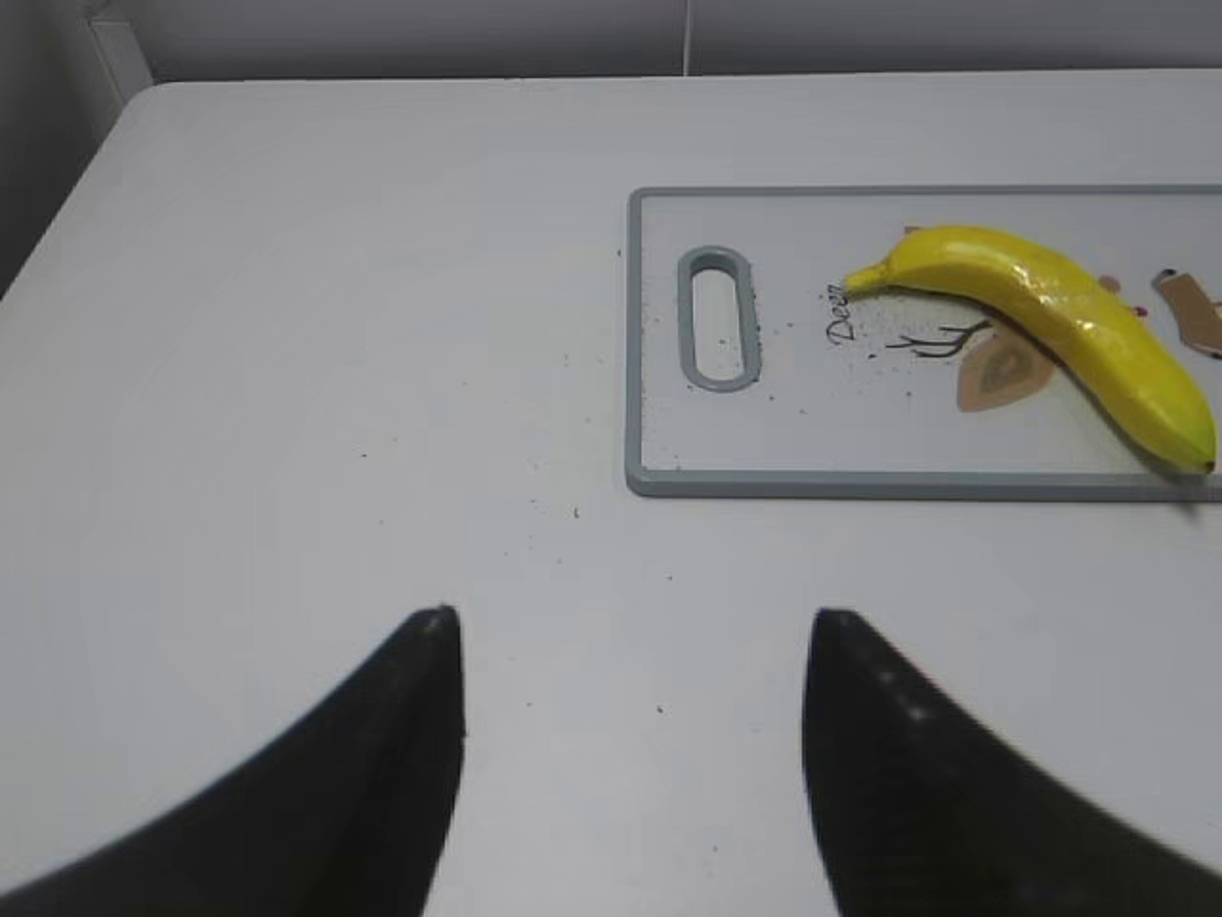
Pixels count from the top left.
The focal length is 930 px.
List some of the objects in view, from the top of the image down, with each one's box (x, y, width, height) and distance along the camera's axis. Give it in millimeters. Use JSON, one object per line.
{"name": "gray cutting board", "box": [626, 187, 596, 314], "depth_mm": 443}
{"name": "yellow banana", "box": [844, 225, 372, 249], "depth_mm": 450}

